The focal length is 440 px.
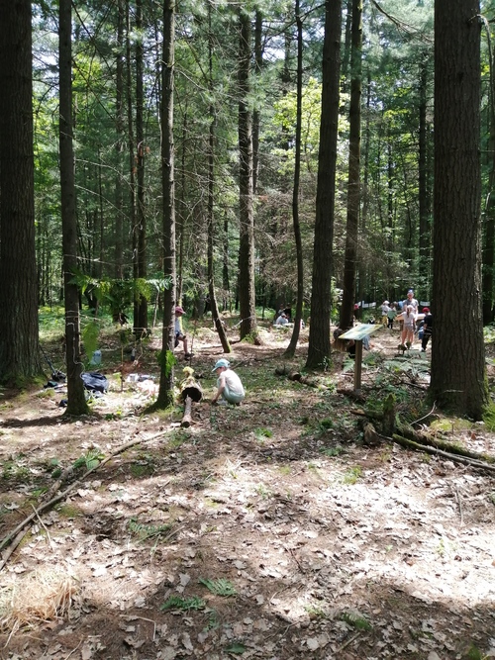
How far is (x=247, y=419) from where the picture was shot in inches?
281

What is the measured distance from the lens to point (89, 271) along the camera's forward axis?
27.8 metres

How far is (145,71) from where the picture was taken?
31.6 ft

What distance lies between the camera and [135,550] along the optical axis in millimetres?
3703

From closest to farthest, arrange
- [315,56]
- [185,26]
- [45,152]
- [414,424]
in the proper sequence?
[414,424] < [185,26] < [315,56] < [45,152]

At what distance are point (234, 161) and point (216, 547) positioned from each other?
10937 mm

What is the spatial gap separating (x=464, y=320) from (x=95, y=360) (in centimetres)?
794

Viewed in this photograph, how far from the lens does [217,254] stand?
15258 millimetres

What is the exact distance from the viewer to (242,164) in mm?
14008

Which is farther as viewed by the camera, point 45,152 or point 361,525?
point 45,152

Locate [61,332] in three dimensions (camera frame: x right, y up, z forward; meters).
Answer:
(-6.94, -0.11, 16.44)

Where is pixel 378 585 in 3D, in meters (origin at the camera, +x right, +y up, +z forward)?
(0.98, -1.91, 3.29)

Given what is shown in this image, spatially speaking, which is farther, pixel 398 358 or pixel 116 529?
pixel 398 358

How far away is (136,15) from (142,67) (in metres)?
3.46

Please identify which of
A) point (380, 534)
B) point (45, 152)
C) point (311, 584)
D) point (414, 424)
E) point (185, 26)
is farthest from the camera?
point (45, 152)

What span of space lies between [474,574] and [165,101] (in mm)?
6704

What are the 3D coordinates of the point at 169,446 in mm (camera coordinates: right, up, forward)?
(-1037, -1558, 5863)

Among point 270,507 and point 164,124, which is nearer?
point 270,507

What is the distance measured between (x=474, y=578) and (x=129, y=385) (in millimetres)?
6921

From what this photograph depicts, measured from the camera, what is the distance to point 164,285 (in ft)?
21.1

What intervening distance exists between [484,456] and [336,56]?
8720 millimetres

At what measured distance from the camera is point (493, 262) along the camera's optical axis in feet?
54.5

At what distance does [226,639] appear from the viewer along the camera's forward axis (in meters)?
2.86
